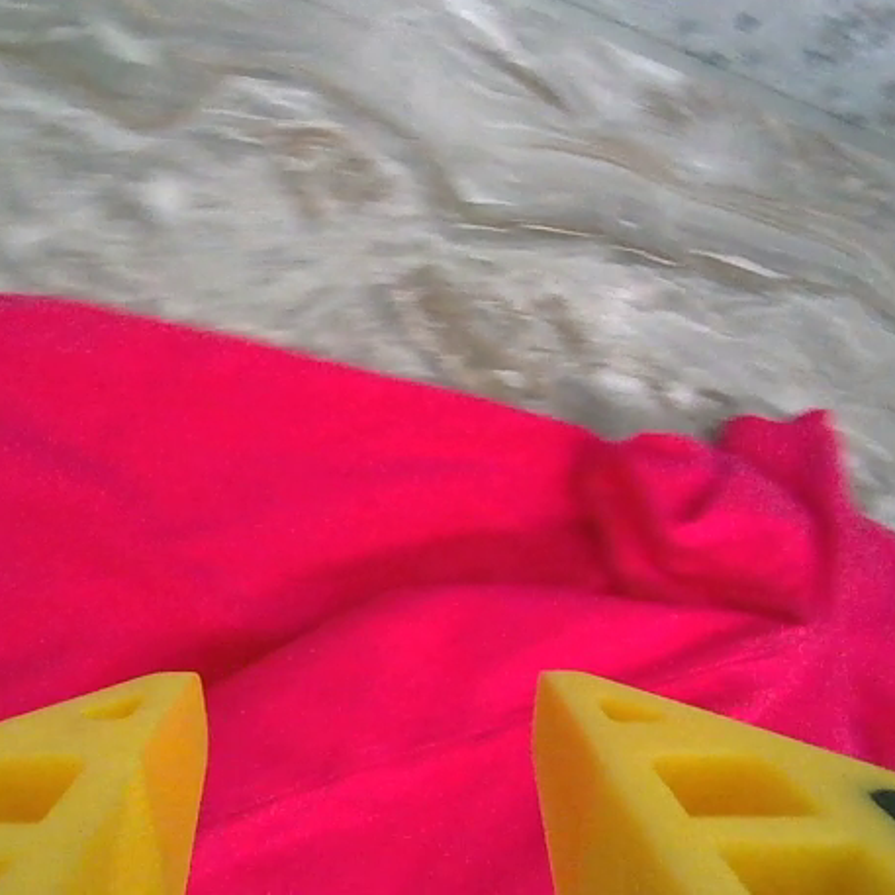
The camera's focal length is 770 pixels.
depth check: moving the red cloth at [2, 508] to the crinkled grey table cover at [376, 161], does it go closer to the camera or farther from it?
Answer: Farther.
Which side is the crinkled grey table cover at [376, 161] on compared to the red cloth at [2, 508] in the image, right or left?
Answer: Right.
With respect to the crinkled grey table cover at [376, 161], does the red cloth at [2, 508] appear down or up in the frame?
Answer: Down.
